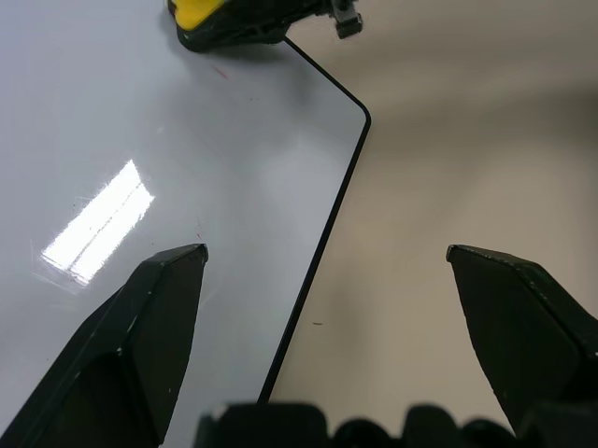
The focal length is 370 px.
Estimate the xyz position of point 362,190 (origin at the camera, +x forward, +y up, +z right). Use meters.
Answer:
(0.234, 0.022, 0.040)

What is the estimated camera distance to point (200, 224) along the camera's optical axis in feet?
0.556

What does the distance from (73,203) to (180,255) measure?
86mm

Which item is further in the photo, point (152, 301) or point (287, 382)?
point (287, 382)

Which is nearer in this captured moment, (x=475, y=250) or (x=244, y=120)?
(x=475, y=250)

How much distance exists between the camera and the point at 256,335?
0.533ft

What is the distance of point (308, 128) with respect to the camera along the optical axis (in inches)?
9.14

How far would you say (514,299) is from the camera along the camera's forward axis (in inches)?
2.93

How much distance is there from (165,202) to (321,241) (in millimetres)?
85

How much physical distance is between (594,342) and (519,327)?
0.014 metres

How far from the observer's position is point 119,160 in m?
0.160

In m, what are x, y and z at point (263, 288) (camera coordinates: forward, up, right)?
(0.173, -0.030, -0.017)

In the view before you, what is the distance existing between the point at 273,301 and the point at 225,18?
0.143 metres

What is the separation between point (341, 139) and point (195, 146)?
10.2 centimetres

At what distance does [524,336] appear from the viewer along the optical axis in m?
0.071

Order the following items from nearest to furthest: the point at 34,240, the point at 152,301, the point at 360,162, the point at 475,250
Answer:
the point at 152,301
the point at 475,250
the point at 34,240
the point at 360,162

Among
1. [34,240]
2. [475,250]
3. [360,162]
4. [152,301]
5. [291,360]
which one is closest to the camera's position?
[152,301]

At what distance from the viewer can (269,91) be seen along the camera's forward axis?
0.738 feet

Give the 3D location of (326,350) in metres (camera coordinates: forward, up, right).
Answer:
(0.171, -0.058, 0.013)

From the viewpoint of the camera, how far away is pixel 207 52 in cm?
21.0

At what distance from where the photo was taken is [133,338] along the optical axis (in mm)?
61

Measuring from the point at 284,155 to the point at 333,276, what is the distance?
75 mm

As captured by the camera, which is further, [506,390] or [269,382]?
[269,382]
